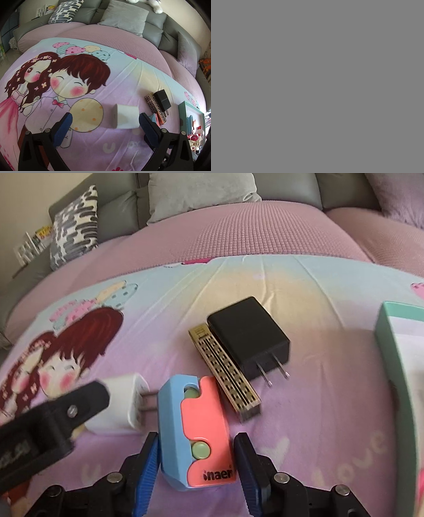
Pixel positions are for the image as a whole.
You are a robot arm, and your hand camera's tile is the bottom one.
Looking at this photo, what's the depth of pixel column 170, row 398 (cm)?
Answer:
11.4 cm.
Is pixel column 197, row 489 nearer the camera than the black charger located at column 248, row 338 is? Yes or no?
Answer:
Yes.
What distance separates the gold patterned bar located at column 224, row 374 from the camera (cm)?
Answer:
13.0 cm.
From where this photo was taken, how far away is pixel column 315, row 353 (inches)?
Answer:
5.6 in.
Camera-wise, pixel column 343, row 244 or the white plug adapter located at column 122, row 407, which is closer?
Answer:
The white plug adapter located at column 122, row 407.
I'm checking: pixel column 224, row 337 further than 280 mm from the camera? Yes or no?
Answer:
No.
